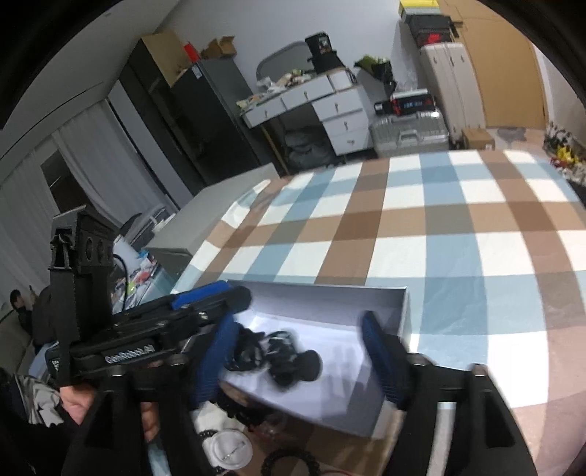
- the surface at column 375, row 210 distance from lens: 317 mm
- the surface at column 255, row 375 z-depth: 202 mm
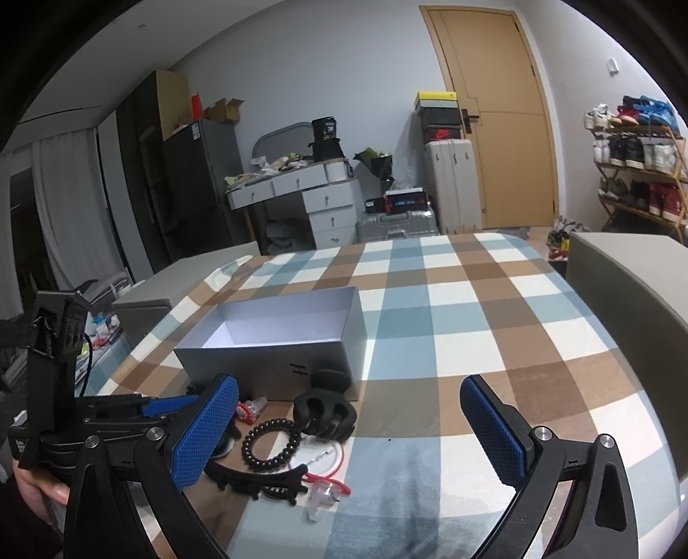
- the surface at column 455, row 142 distance from lens: 1372 mm
- the surface at column 337, row 495 z-depth: 124 mm
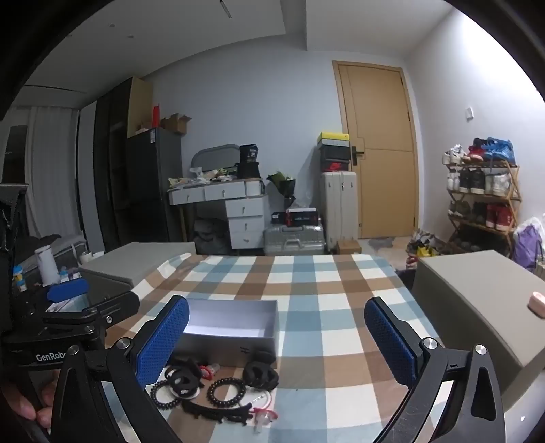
- the surface at column 359, row 148 distance from lens: 2019 mm
- the surface at column 318, row 94 z-depth: 1897 mm
